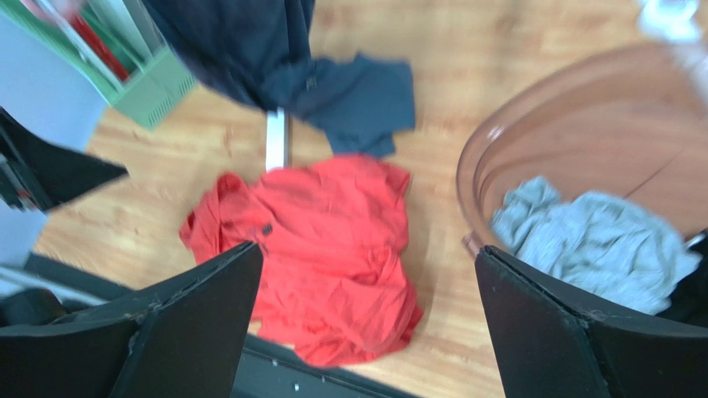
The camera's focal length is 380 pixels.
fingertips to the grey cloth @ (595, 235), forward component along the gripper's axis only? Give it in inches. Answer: 6.3 in ahead.
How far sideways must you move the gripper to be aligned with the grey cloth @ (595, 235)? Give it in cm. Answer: 25.5 cm to the right, roughly.
